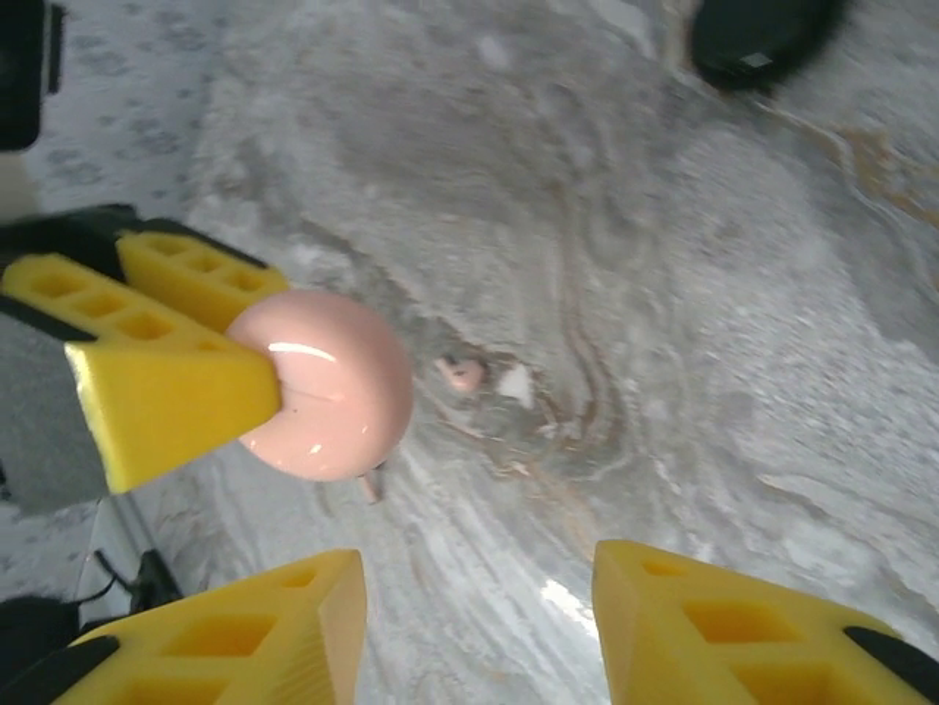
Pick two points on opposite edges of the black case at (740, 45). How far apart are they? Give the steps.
Actual span ≈ 4.3 cm
Edge pixels: (687, 45), (816, 45)
Apparent span = 816 - 687 = 129 px
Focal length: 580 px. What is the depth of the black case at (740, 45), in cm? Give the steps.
Depth = focal length × actual span / apparent span = 580 × 4.3 / 129 = 19.3 cm
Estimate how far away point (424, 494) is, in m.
0.30
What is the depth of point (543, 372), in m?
0.25
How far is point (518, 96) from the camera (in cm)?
28.6
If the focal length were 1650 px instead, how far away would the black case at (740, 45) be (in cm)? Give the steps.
Depth = focal length × actual span / apparent span = 1650 × 4.3 / 129 = 55.0 cm
